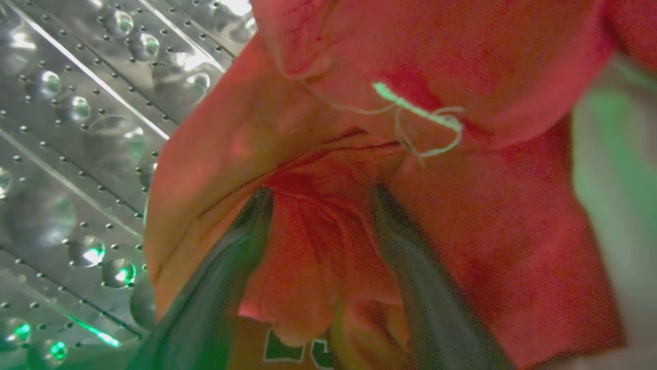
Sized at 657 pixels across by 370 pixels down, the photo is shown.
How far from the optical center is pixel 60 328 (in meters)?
0.217

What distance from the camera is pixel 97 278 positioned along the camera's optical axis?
221mm

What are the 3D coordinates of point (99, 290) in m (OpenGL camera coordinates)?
(-0.206, -0.102, -0.223)

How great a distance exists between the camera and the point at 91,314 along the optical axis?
0.223 m

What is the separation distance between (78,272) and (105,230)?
0.147 feet

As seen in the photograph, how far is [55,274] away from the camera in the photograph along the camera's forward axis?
213mm

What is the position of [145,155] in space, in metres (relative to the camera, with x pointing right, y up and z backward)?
(-0.160, 0.021, -0.222)

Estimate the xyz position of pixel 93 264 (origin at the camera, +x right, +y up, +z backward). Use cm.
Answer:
(-20.9, -7.7, -22.0)

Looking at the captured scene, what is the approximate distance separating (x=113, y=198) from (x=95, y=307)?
0.340ft

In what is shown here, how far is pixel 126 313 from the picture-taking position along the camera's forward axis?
229 mm

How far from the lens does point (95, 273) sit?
0.724ft

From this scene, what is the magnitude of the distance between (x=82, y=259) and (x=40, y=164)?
0.088 metres

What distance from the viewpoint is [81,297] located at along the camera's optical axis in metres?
0.220

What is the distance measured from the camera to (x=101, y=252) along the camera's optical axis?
22.1 cm

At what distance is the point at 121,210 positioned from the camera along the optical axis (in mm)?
222
